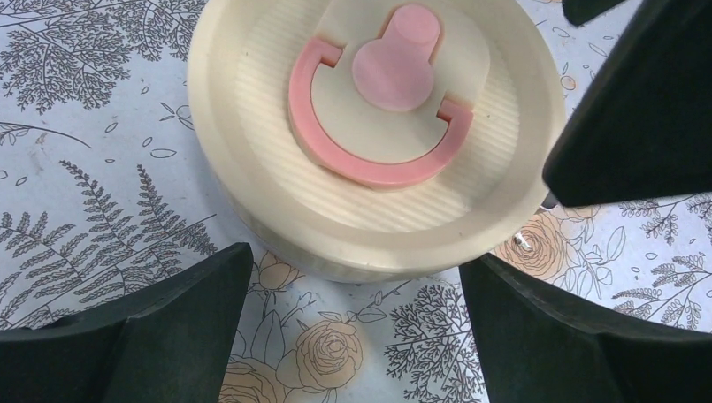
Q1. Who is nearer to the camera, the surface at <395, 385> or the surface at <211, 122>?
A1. surface at <211, 122>

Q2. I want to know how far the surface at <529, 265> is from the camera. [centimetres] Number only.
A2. 17.5

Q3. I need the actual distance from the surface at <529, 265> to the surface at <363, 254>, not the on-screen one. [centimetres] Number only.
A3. 11.4

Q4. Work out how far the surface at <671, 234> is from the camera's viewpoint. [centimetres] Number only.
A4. 19.4

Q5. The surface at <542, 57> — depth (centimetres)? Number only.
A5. 11.9

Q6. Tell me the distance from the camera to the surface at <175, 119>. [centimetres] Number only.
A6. 16.4

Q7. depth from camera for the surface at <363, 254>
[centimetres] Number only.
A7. 9.4

